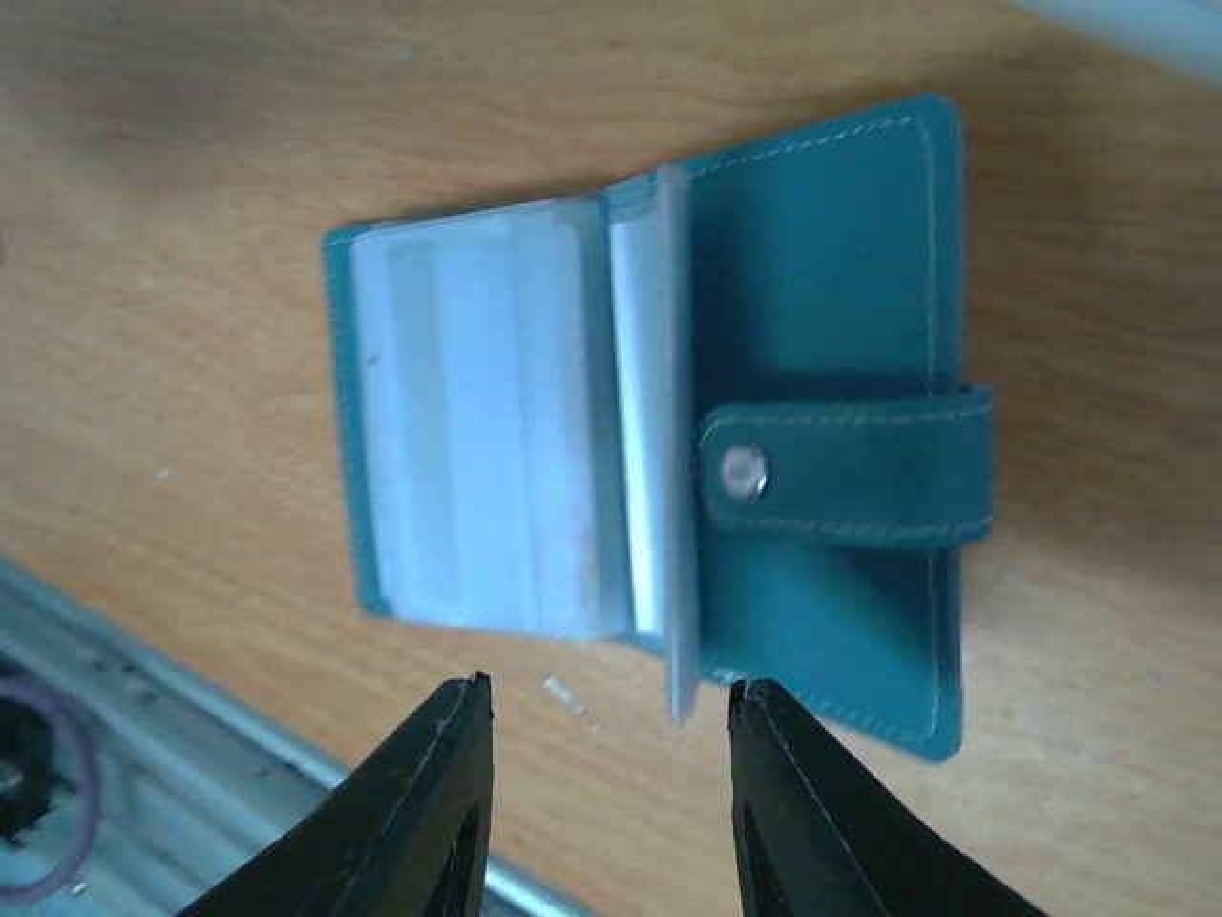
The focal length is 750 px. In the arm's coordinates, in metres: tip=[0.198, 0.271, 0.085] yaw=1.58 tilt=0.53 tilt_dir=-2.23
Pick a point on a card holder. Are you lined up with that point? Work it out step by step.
Card holder: pixel (760, 497)
Going straight down, the gripper lands at: (724, 600)
Offset right in the image ≈ 0.010 m
Offset up in the image ≈ 0.024 m
Image right, in the arm's axes = (cos(yaw), sin(yaw)) = (cos(1.58), sin(1.58)) = (-0.009, 1.000)
Image up, in the arm's axes = (-sin(yaw), cos(yaw)) = (-1.000, -0.009)
Move = offset right × image right + offset up × image up = 0.010 × (-0.009, 1.000) + 0.024 × (-1.000, -0.009) = (-0.024, 0.010) m
Target = tip + move = (0.198, 0.271) + (-0.024, 0.010) = (0.174, 0.281) m
Distance to move = √((-0.024)² + 0.010²) = 0.026 m
Lined up (within 0.02 m)? 0.026 ≥ 0.02, so no
